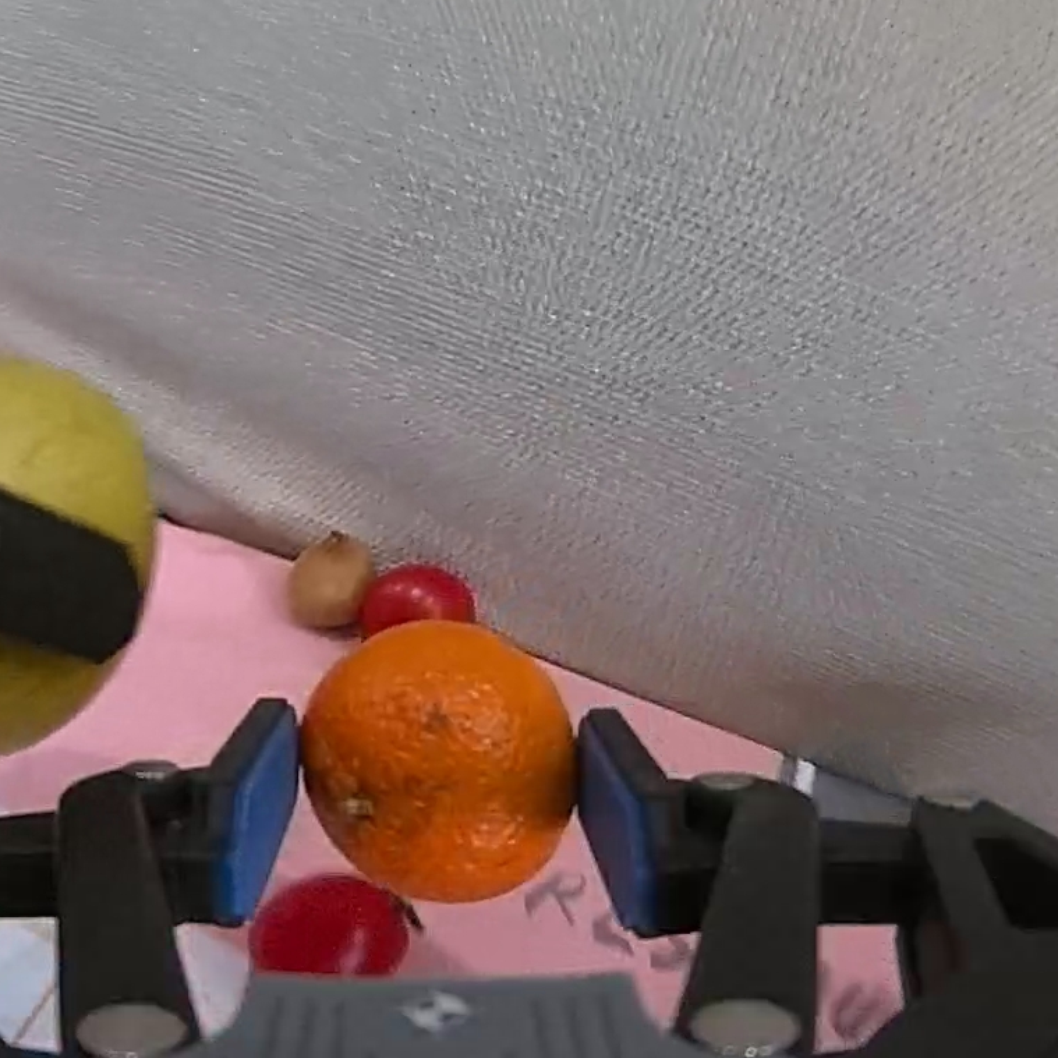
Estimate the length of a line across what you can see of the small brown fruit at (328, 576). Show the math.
Actual size ≈ 3.1 cm
Endpoints: (305, 627), (349, 535)
Size in pixels = √((349 - 305)² + (627 - 535)²) = 102 px
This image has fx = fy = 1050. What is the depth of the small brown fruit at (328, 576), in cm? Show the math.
Depth = focal length × actual size / size in pixels = 1050 × 3.1 / 102 = 31.9 cm
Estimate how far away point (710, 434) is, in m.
0.259
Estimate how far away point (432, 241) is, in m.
0.270
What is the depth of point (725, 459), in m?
0.260
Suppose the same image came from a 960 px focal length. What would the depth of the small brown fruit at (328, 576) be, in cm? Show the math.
Depth = focal length × actual size / size in pixels = 960 × 3.1 / 102 = 29.2 cm
